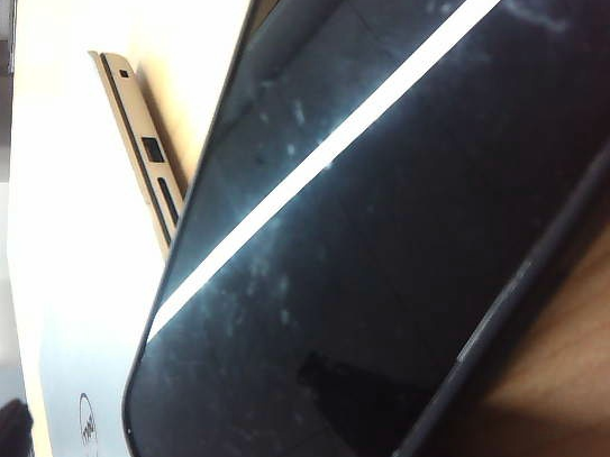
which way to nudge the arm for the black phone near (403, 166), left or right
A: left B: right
B
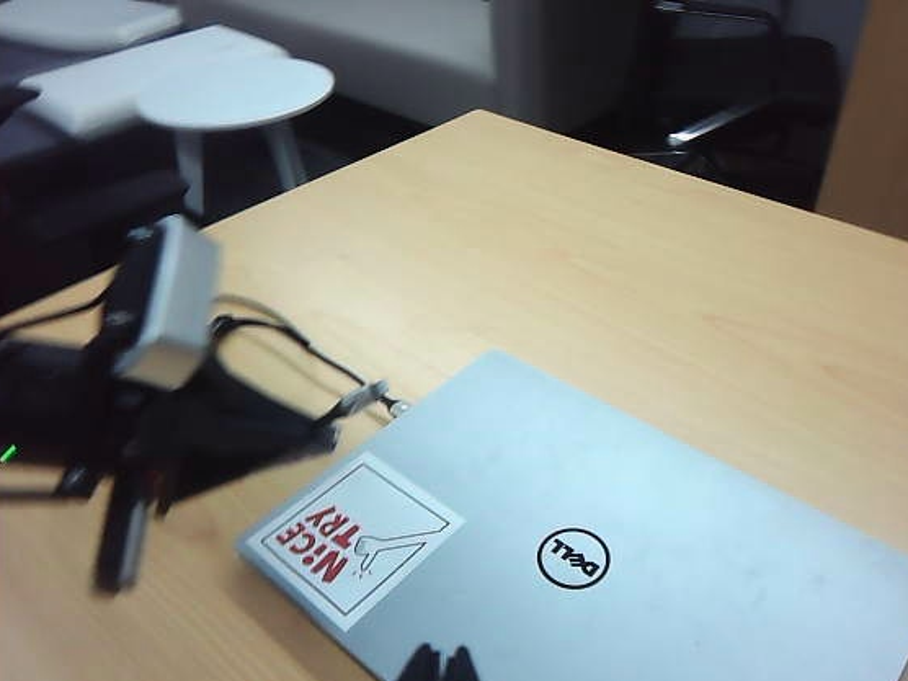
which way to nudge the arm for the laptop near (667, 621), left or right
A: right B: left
A
